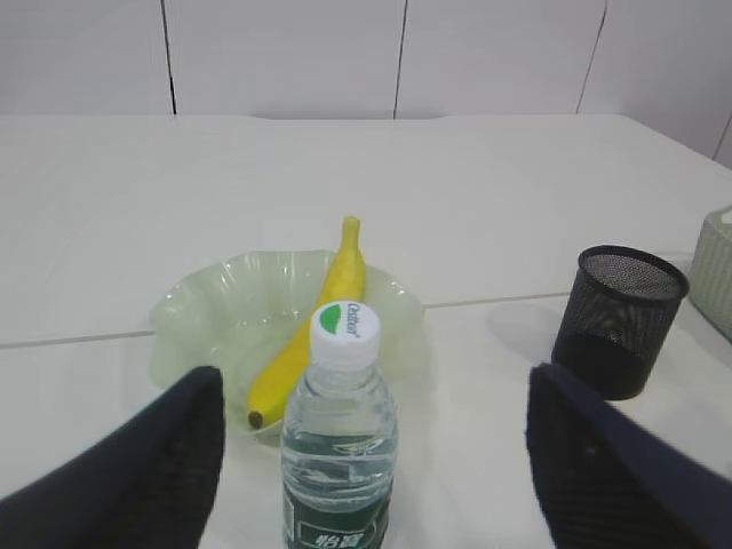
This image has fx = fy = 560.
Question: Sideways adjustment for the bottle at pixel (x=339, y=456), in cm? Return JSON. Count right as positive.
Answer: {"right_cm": -1.6}

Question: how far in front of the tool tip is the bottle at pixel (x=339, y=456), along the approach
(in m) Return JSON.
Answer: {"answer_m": 0.113}

